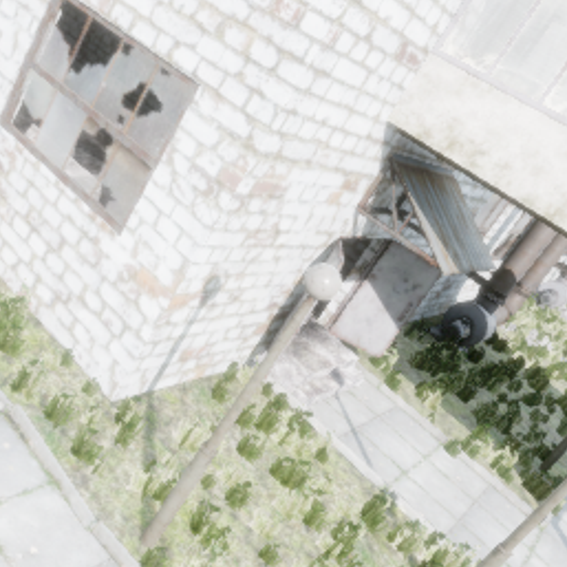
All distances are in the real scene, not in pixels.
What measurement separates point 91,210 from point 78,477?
3359 millimetres

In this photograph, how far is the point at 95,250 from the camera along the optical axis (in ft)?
29.0

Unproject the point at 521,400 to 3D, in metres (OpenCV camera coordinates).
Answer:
(5.59, 2.79, 18.33)

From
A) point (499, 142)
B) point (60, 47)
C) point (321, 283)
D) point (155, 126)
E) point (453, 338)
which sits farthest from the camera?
point (60, 47)

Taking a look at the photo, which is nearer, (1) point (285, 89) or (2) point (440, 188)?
(1) point (285, 89)

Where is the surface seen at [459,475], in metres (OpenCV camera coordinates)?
(2.89, 3.25, 12.81)

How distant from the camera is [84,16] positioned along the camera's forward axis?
20.9m

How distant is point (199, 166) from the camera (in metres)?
8.03

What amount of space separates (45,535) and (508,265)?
14.9m

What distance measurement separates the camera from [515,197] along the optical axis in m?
9.05

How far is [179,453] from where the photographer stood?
8.76m

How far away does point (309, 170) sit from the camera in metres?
8.94

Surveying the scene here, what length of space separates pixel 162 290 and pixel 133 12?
344 cm

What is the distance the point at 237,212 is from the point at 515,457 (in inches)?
343

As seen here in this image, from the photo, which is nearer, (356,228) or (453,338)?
(356,228)

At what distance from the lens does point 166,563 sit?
23.4 ft

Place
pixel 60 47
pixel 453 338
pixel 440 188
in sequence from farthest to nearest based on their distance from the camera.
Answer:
pixel 60 47 → pixel 453 338 → pixel 440 188

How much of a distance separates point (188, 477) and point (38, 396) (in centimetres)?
238

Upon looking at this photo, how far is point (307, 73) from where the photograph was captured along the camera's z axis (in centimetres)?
744

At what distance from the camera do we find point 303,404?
35.4 ft

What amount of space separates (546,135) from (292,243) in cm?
339

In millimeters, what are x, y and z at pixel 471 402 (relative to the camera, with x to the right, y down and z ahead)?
(3934, 2559, 16301)

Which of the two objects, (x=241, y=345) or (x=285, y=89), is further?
(x=241, y=345)
